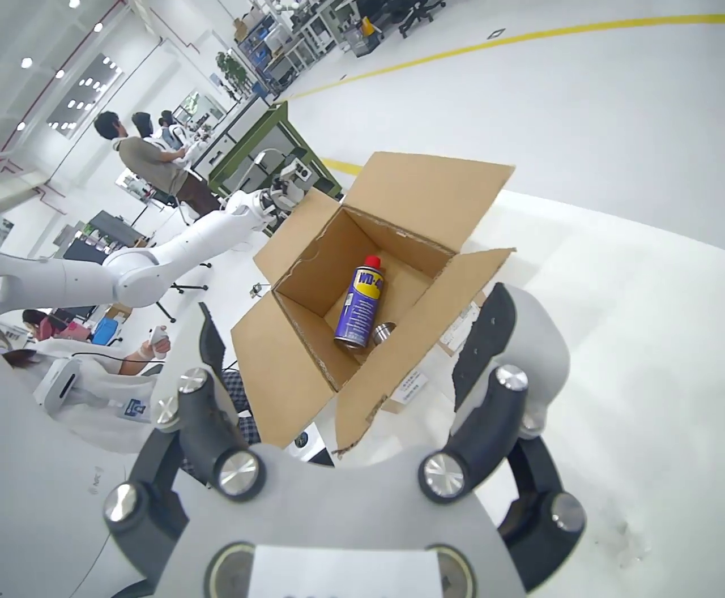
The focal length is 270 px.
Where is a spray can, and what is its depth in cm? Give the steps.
Pixel: (359, 307)
Edge pixels: (348, 346), (377, 256)
Apparent span = √((377 − 348)² + (346 − 256)²) = 95 px
True span ≈ 19.8 cm
Depth = focal length × true span / apparent span = 270 × 19.8 / 95 = 56.3 cm
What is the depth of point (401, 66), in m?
2.955
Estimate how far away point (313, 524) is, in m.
0.050
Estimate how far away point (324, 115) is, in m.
3.678
